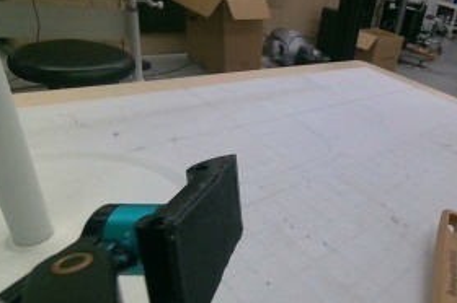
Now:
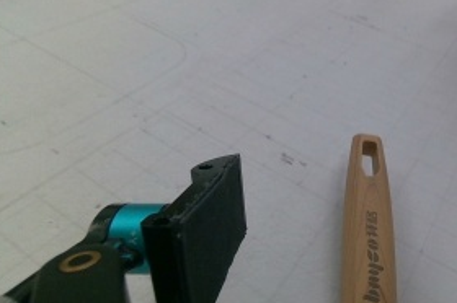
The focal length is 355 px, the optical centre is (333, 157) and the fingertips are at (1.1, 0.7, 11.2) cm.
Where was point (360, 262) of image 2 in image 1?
[445, 273]
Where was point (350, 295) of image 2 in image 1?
[437, 291]
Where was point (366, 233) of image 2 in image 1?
[450, 261]
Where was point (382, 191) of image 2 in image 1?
out of view
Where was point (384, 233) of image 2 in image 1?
out of view
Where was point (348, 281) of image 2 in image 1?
[437, 284]
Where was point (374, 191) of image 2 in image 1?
[455, 240]
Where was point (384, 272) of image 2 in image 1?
out of view
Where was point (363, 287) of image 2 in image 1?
[446, 287]
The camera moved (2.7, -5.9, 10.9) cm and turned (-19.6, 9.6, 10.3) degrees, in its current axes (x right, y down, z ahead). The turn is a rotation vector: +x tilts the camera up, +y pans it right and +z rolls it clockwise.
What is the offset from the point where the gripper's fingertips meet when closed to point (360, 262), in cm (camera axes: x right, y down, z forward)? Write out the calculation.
In image 1: (445, 273)
Lens distortion: small
With the camera's turn undone = (445, 273) rotated by (19.6, -9.6, -10.3) degrees = (386, 131)
Parallax in y = 131 − 262 = -131 px
Pixels from centre = 131 − 157 = -26 px
Depth = (focal length × move down − pixels from centre × move ahead) / parallax = (355 × (-5.9) − (-26) × 10.9) / (-131) = (-2094.5 − (-283.4)) / (-131) = -1811.1 / (-131) = 13.8 cm
Right of the camera = (x − centre x) × depth / focal length = (360 − 333) × 13.8 / 355 = 1.0 cm
Down from the camera = (y − centre y) × depth / focal length = (262 − 157) × 13.8 / 355 = 4.1 cm
Offset = (right, down, depth) − fingertips = (1.0, 4.1, 13.8) − (1.1, 0.7, 11.2) = (-0.1, 3.4, 2.6) cm
Is that point where the fingertips would close? no
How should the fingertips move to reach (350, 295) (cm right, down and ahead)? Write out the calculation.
In image 1: (437, 291)
Lens distortion: small
With the camera's turn undone = (437, 291) rotated by (19.6, -9.6, -10.3) degrees = (380, 148)
Parallax in y = 148 − 295 = -147 px
Pixels from centre = 148 − 157 = -9 px
Depth = (focal length × move down − pixels from centre × move ahead) / parallax = (355 × (-5.9) − (-9) × 10.9) / (-147) = (-2094.5 − (-98.1)) / (-147) = -1996.4 / (-147) = 13.6 cm
Right of the camera = (x − centre x) × depth / focal length = (350 − 333) × 13.6 / 355 = 0.7 cm
Down from the camera = (y − centre y) × depth / focal length = (295 − 157) × 13.6 / 355 = 5.3 cm
Offset = (right, down, depth) − fingertips = (0.7, 5.3, 13.6) − (1.1, 0.7, 11.2) = (-0.4, 4.6, 2.4) cm
Is that point where the fingertips would close? no
